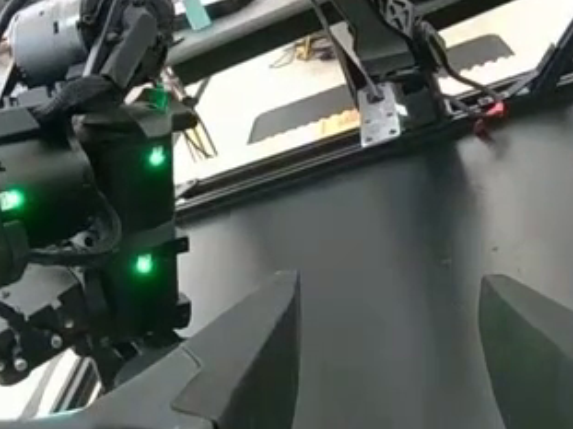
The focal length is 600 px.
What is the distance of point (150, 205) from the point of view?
322 mm

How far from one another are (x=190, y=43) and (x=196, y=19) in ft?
0.27

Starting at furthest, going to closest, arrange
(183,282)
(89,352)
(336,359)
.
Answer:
(183,282) → (336,359) → (89,352)

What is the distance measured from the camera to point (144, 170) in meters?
0.32

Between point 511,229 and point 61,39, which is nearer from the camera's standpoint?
point 61,39

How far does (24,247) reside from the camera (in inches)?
10.47

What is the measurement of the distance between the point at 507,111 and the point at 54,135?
56.2 cm

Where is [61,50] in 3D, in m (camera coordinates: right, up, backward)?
(-0.112, 0.083, -0.306)

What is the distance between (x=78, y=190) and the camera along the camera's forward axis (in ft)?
0.95

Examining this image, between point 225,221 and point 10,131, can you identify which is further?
point 225,221

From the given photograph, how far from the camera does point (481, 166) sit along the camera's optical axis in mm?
645

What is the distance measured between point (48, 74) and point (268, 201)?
483 millimetres

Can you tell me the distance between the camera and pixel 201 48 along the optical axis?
1056 millimetres

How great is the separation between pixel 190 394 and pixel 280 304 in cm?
2.8

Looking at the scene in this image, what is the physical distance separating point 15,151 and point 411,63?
0.46 metres

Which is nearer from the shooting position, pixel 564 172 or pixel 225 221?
pixel 564 172

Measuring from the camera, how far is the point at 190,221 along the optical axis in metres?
0.83

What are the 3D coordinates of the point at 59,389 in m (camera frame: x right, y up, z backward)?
(-0.215, -0.167, -0.596)

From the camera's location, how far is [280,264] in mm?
651

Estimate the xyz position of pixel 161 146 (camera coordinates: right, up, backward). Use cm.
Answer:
(-6.5, 3.6, -31.8)

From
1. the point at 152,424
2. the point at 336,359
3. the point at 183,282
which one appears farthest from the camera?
the point at 183,282

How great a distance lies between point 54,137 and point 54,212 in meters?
0.04

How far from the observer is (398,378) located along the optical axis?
453 mm
